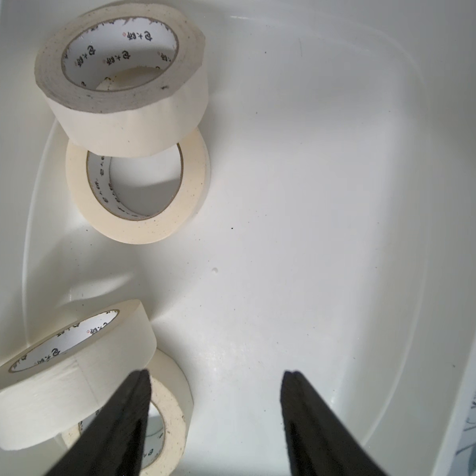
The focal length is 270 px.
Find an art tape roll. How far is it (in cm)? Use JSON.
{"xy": [135, 42], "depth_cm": 21.2}
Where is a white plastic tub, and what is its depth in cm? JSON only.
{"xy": [334, 268], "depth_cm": 25.0}
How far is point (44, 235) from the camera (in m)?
0.25
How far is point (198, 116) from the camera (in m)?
0.20
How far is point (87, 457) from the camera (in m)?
0.06
